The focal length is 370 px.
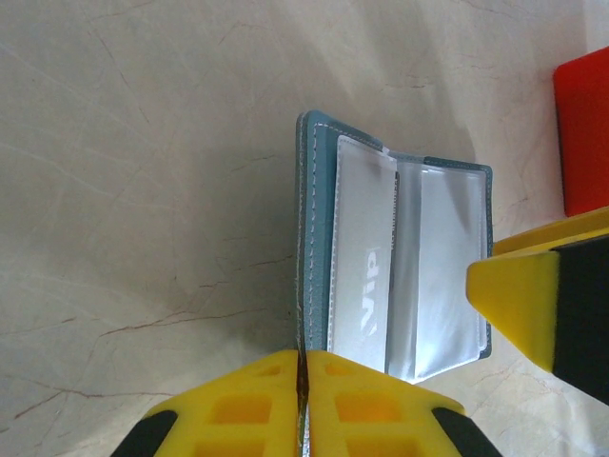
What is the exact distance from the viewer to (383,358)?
0.469ft

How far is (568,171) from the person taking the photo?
26.9 cm

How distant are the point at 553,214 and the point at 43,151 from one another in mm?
306

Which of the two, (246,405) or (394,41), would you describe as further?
(394,41)

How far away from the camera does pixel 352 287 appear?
4.78 inches

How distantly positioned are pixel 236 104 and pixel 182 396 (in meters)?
0.084

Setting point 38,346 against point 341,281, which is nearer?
point 38,346

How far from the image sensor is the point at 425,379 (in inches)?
6.45

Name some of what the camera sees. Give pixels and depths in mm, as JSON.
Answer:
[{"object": "card holder", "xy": [319, 238], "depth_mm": 106}]

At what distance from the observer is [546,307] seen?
0.103m

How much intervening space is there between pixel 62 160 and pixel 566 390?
375 millimetres

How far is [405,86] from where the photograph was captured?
16.4cm

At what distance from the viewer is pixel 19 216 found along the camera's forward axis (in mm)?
84

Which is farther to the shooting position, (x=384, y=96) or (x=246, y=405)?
(x=384, y=96)

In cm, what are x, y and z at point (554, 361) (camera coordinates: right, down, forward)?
(7.1, 3.7, 10.3)

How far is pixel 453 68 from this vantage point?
18.6cm

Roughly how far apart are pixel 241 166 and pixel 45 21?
59 mm

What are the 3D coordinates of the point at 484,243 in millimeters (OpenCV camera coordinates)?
(95, 7, 190)
